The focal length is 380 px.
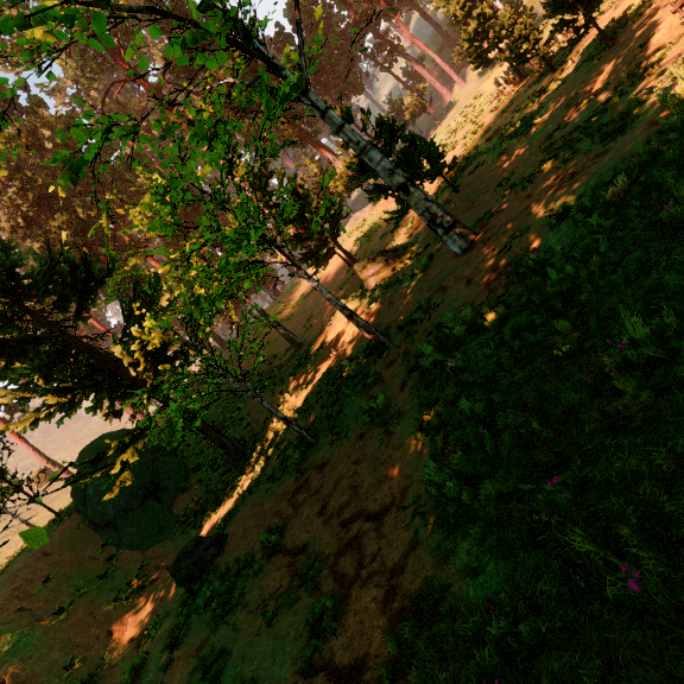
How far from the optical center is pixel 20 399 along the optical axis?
455 inches

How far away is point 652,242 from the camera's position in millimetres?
4885

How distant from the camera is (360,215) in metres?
39.3

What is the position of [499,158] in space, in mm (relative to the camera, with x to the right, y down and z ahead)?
(6503, -7610, 15819)

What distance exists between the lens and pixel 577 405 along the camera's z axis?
13.7 ft

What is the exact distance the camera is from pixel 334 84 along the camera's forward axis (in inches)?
1916

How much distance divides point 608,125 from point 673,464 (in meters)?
9.61

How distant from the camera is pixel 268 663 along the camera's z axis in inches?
216

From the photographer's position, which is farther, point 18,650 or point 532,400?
point 18,650

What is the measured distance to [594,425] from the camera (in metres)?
3.85

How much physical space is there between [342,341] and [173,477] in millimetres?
9752

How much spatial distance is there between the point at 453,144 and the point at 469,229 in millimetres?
21359

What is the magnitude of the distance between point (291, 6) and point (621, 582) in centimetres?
6051

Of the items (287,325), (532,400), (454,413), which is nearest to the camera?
(532,400)

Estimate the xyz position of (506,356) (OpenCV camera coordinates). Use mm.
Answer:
(2487, 224, 5828)

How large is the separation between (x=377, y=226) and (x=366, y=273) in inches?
591

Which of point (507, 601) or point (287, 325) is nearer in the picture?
point (507, 601)

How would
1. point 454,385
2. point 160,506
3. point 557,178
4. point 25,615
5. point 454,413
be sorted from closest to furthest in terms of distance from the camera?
point 454,413 < point 454,385 < point 557,178 < point 25,615 < point 160,506

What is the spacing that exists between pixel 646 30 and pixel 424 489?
15.2 m

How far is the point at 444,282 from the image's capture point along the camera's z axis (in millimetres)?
10336

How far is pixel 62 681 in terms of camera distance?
1034 cm

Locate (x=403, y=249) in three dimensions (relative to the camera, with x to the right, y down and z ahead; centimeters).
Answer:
(290, -439, 1816)
